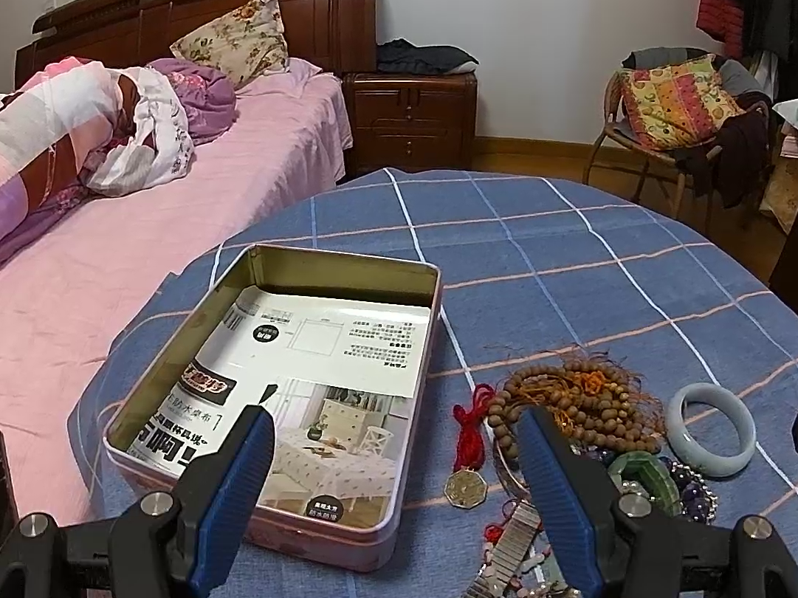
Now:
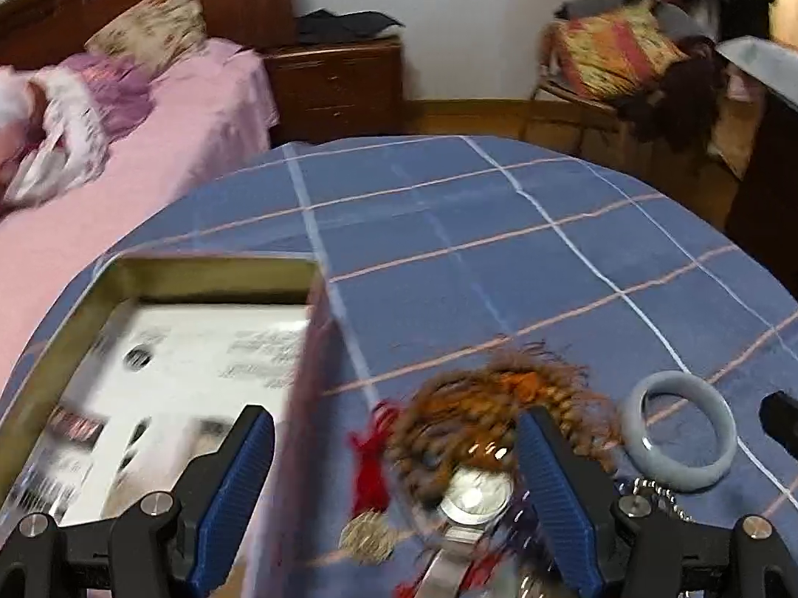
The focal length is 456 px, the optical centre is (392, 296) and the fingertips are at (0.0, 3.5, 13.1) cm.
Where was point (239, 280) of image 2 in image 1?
[360, 279]
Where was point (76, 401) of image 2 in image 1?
[206, 363]
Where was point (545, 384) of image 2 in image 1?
[608, 381]
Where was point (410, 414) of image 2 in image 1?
[503, 396]
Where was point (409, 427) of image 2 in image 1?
[503, 404]
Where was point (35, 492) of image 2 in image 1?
[166, 432]
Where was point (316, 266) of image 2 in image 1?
[437, 274]
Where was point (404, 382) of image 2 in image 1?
[495, 373]
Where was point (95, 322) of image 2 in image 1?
[228, 300]
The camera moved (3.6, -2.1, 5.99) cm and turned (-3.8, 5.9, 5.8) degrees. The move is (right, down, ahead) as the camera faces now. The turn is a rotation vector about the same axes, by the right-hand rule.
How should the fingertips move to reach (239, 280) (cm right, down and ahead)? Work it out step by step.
Match in image 1: (360, 279)
Lens distortion: too large to triangulate
Estimated depth ≈ 27.1 cm
Right of the camera ≈ -9.5 cm
Down from the camera ≈ -0.9 cm
Offset = (right, down, depth) − fingertips = (-9.5, -0.9, 27.1) − (0.0, 3.5, 13.1) = (-9.5, -4.4, 14.0) cm
Between the fingers? no
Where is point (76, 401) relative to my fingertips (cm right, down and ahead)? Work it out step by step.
Match in image 1: (206, 363)
Lens distortion: too large to triangulate
Estimated depth ≈ 21.2 cm
Right of the camera ≈ -18.3 cm
Down from the camera ≈ 6.1 cm
Offset = (right, down, depth) − fingertips = (-18.3, 6.1, 21.2) − (0.0, 3.5, 13.1) = (-18.3, 2.6, 8.1) cm
Between the fingers? no
